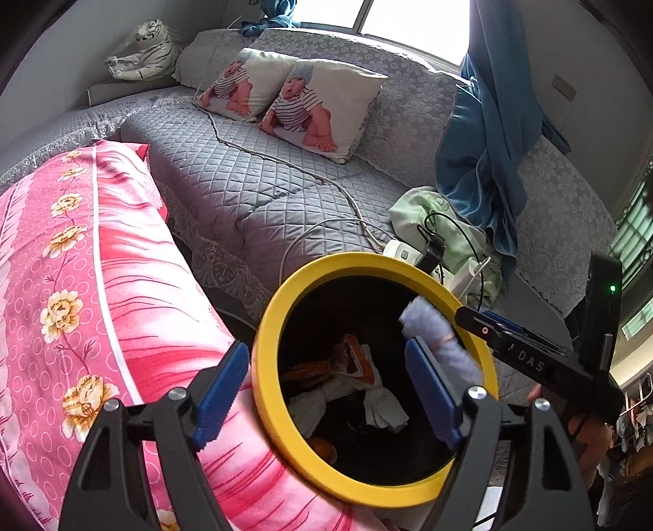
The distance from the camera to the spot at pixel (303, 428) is 32.5 centimeters.
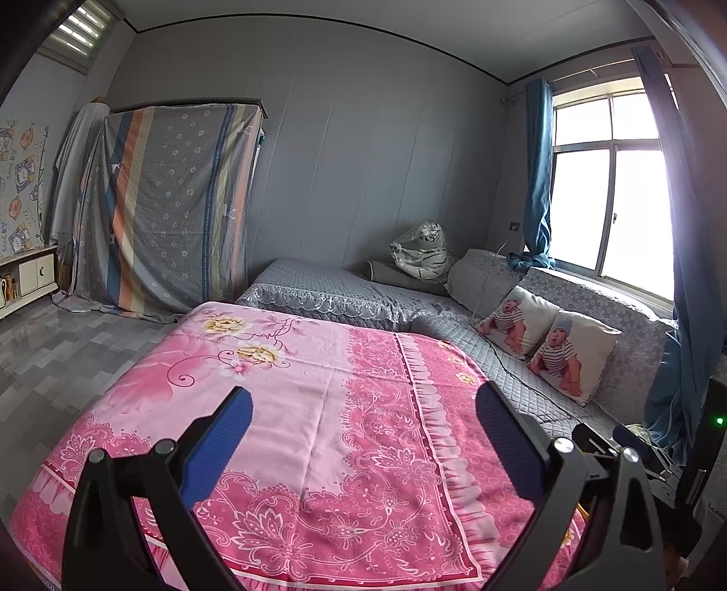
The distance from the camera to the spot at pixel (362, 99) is 201.1 centimeters.
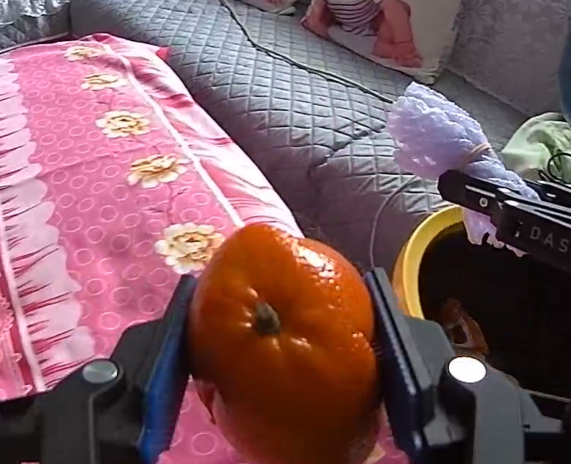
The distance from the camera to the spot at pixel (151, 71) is 50.5 centimeters.
